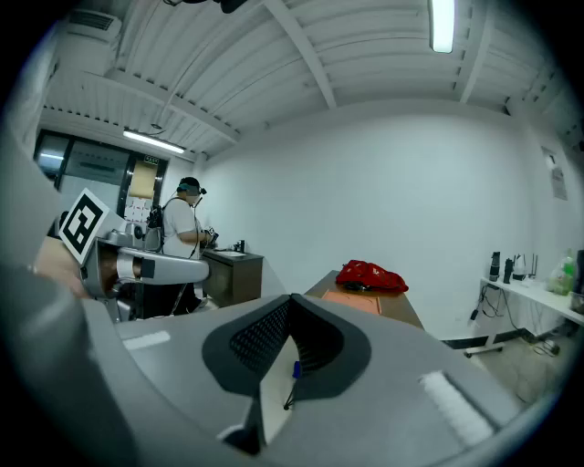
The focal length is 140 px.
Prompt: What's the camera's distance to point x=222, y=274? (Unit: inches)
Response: About 57.1 in

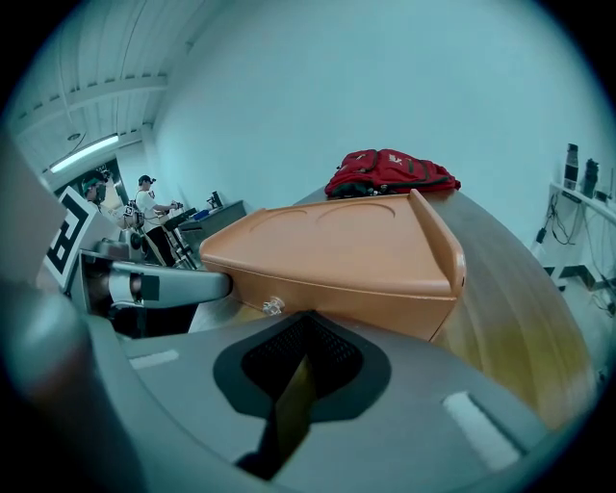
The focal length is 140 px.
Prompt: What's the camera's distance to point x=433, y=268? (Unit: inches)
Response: About 2.8 in

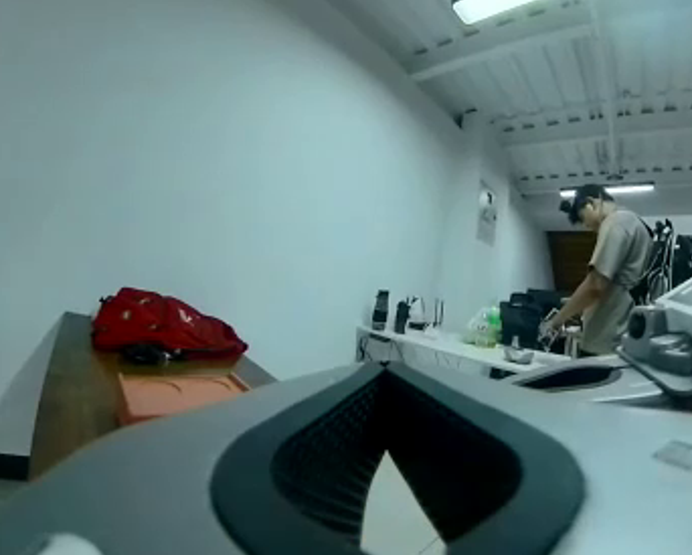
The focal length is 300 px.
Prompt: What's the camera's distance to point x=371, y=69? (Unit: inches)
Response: About 69.6 in

